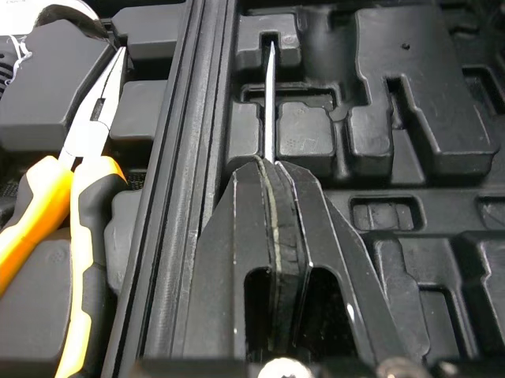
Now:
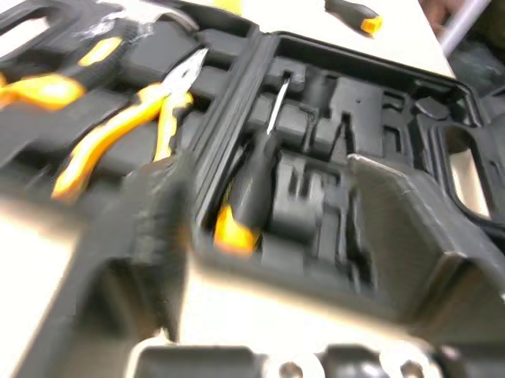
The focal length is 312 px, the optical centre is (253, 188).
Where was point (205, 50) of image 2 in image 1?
[122, 52]
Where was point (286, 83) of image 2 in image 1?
[272, 58]
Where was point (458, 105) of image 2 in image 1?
out of view
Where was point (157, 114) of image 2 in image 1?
[66, 209]
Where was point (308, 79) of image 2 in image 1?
[303, 35]
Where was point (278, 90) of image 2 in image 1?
[263, 75]
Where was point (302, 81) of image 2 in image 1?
[296, 45]
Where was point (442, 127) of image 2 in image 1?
out of view
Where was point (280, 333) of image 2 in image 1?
out of view
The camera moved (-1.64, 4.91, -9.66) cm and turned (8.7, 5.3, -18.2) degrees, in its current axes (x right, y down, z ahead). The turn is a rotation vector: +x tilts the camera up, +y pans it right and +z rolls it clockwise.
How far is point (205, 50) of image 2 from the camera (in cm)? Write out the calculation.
In image 1: (122, 52)
Lens distortion: small
Corrected for the turn = (122, 52) rotated by (-8.7, -5.3, 18.2) degrees = (138, 64)
Disparity in x = 138 - 205 = -67 px
Pixels from centre = 138 - 253 = -115 px
Depth = (focal length * move right - pixels from centre * move ahead) / disparity = (312 * (-1.64) - (-115) * (-9.66)) / (-67) = (-511.68 - 1110.9) / (-67) = -1622.58 / (-67) = 24.2 cm
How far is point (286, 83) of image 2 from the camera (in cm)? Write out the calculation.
In image 1: (272, 58)
Lens distortion: small
Corrected for the turn = (272, 58) rotated by (-8.7, -5.3, 18.2) degrees = (274, 118)
Disparity in y = 118 - 83 = 35 px
Pixels from centre = 118 - 188 = -70 px
Depth = (focal length * move down - pixels from centre * move ahead) / disparity = (312 * 4.91 - (-70) * (-9.66)) / 35 = (1531.92 - 676.2) / 35 = 855.72 / 35 = 24.4 cm
